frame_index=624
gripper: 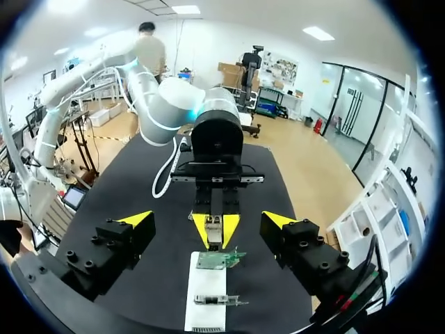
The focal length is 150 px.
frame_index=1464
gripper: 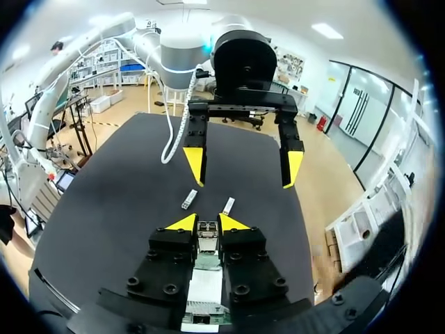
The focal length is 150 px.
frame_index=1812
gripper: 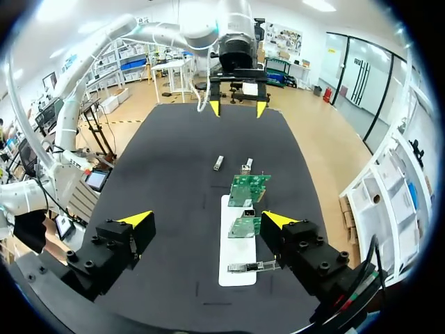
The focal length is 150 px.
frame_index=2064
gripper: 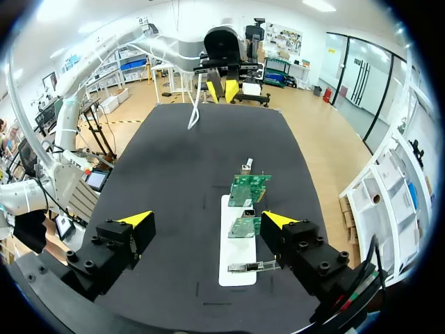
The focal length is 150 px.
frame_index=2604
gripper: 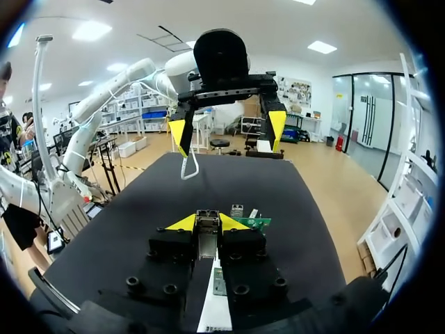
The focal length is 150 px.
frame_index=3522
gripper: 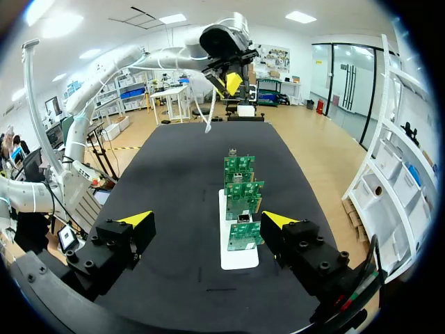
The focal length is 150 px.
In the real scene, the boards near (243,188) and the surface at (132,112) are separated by 4.7 m, point to point.
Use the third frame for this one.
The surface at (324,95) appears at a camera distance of 3.0 m.
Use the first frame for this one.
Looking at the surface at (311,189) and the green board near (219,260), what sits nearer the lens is the green board near (219,260).
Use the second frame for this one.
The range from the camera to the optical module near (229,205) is 0.3 m.
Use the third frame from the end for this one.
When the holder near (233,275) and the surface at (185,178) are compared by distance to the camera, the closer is the holder near (233,275).
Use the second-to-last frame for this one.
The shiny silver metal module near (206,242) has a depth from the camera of 0.1 m.
